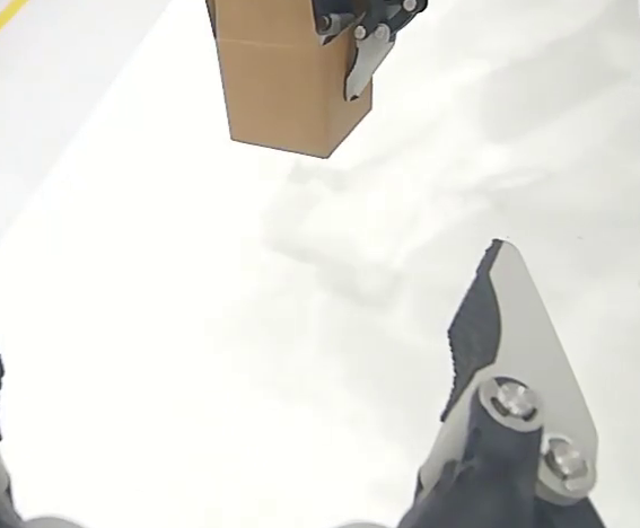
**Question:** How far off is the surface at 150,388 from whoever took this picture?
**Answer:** 44.2 centimeters

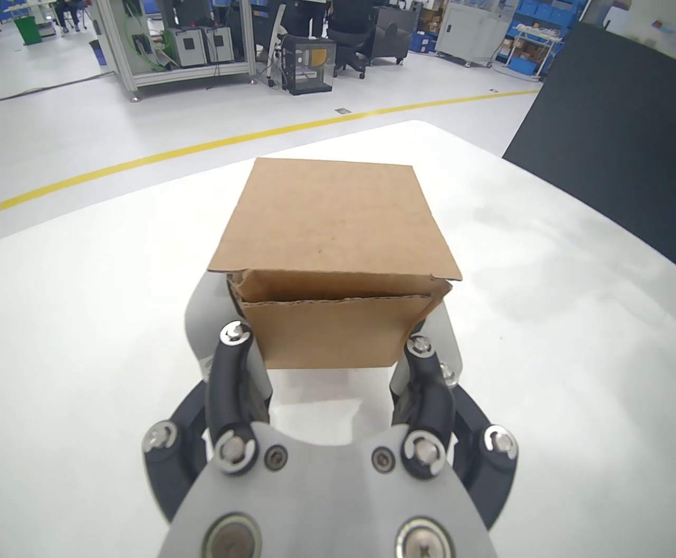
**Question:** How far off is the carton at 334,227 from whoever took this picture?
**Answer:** 9.6 centimeters

